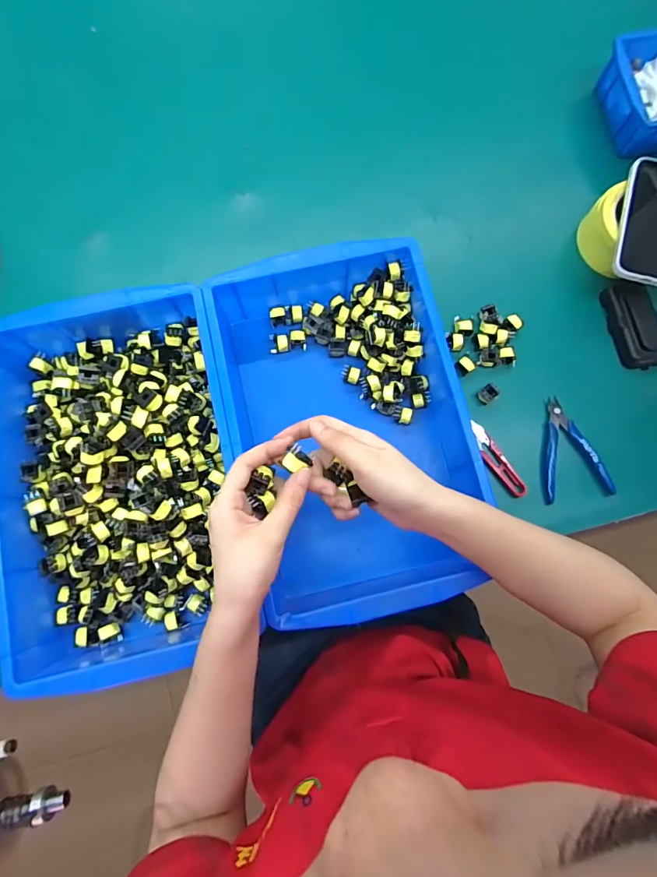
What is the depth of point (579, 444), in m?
0.505
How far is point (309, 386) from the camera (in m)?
0.430
